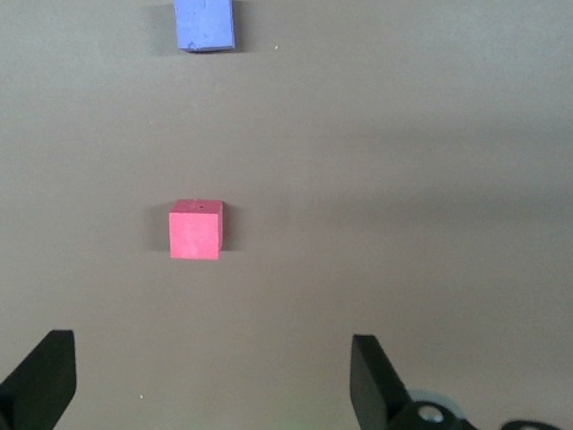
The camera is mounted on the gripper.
Suppose the pinkish-red block located at <195, 218> were carried across to the other side of the gripper. Would the gripper then be to the right of it, as the camera sees it?
(a) yes (b) no
Answer: (b) no
With y measured upward from the image's bottom edge, which of the purple-blue cube located at <203, 12> or the pinkish-red block located at <195, 218> comes first when sorting by y ascending?
(a) the pinkish-red block (b) the purple-blue cube
Answer: (a) the pinkish-red block
When laying out callouts, which side of the pinkish-red block located at <195, 218>, left or right, is nearer the gripper?
(a) right (b) left
Answer: (a) right
